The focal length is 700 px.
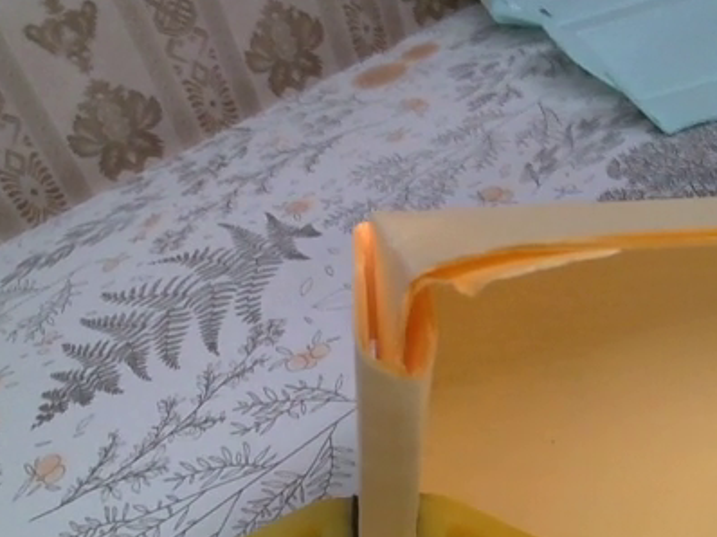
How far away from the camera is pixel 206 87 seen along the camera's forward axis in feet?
1.711

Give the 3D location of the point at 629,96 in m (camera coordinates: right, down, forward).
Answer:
(0.143, -0.091, 0.368)

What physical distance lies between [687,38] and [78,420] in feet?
1.260

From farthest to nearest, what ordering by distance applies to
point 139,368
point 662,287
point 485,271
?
1. point 139,368
2. point 662,287
3. point 485,271

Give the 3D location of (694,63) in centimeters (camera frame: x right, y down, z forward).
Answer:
(18.4, -11.2, 38.1)

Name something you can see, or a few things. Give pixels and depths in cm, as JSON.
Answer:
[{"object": "orange box", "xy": [687, 442], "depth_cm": 12.2}]

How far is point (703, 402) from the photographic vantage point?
0.120 metres

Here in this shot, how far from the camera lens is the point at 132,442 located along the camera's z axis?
0.271m

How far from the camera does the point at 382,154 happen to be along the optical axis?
40.5 centimetres

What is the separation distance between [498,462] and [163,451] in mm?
178

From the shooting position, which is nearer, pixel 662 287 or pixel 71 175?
pixel 662 287

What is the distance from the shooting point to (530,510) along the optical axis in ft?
0.396

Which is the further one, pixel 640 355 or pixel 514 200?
pixel 514 200

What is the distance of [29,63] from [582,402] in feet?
1.474

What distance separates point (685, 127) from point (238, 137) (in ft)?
0.925

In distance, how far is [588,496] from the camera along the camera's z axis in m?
0.122

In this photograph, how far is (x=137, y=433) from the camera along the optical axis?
0.275m

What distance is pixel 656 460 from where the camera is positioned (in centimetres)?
12.3
